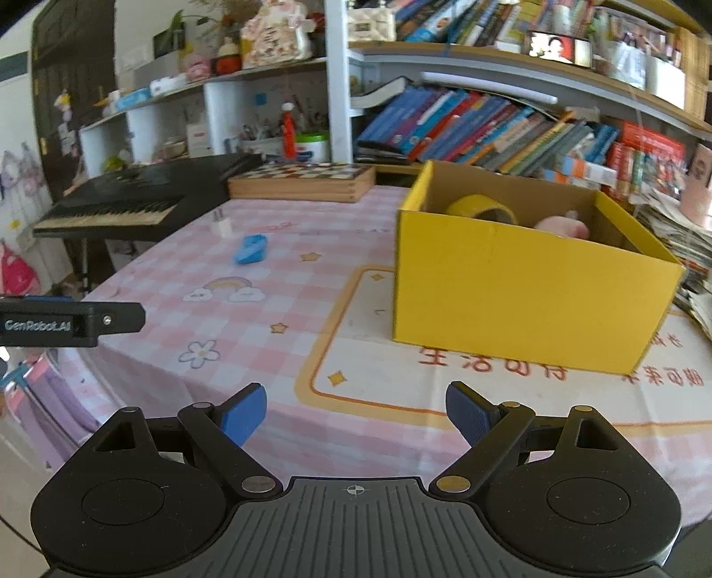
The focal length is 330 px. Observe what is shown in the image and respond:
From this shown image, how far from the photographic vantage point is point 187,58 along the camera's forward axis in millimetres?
684

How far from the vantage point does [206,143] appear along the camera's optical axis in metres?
0.855

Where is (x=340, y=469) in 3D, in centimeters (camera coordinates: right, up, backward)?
(-1.4, -12.5, -23.6)

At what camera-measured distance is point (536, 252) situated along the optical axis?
0.202 meters

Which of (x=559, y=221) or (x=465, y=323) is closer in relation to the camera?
(x=465, y=323)

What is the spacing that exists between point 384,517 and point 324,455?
204 mm

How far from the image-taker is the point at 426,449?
0.668 feet

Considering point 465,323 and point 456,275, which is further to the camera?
point 465,323

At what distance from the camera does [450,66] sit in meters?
0.639

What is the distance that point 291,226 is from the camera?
20.22 inches

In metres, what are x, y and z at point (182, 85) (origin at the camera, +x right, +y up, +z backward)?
(-0.546, 0.691, -0.753)

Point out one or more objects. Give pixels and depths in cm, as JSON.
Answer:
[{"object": "yellow cardboard box", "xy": [525, 303], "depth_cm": 22.7}, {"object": "white plug adapter", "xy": [221, 225], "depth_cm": 47.9}, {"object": "yellow tape roll", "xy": [481, 209], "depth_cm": 34.3}]

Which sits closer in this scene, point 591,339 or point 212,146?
point 591,339

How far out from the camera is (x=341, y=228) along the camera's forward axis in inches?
19.55

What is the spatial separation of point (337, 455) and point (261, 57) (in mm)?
796

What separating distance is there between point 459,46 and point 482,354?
0.620 meters

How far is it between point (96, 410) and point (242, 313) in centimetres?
36.6

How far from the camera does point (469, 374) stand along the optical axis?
10.00 inches
